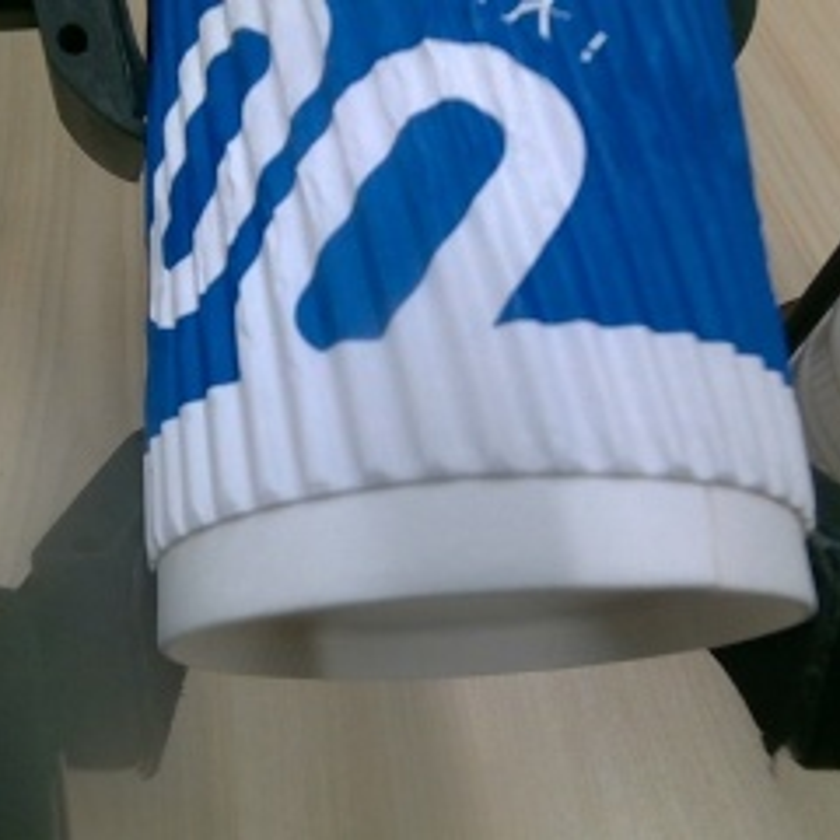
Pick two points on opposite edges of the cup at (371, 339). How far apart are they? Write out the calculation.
Physical size: about 5.5 cm
Opposite edges: (148, 339), (778, 339)
Size in pixels = 778 - 148 = 630 px
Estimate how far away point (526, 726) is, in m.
0.169
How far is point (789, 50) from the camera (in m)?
0.288
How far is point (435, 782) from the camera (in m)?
0.163
